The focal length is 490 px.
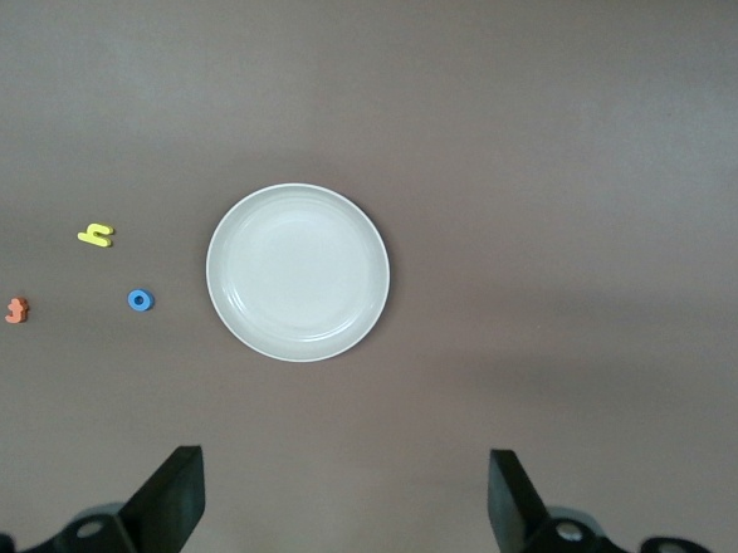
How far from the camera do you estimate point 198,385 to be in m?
0.591

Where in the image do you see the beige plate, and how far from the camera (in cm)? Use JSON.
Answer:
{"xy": [298, 273], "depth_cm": 55.3}

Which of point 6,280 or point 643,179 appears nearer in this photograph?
point 643,179

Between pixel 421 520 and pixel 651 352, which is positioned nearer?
pixel 651 352

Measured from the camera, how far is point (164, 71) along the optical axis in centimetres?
51.8

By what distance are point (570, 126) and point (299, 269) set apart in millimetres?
332

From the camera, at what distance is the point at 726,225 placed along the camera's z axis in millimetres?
529

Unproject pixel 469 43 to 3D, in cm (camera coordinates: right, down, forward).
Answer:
(10.4, -24.1, 50.1)

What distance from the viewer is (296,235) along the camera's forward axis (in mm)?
544

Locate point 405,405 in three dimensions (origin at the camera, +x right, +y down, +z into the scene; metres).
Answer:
(0.044, 0.156, 0.587)

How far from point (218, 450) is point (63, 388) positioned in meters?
0.202

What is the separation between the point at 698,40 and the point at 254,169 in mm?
484

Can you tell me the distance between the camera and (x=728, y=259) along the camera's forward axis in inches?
21.15

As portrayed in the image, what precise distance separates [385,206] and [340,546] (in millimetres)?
445

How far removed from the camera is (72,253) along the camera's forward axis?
563 mm

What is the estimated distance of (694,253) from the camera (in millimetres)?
537

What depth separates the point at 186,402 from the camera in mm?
597

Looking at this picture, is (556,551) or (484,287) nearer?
(556,551)
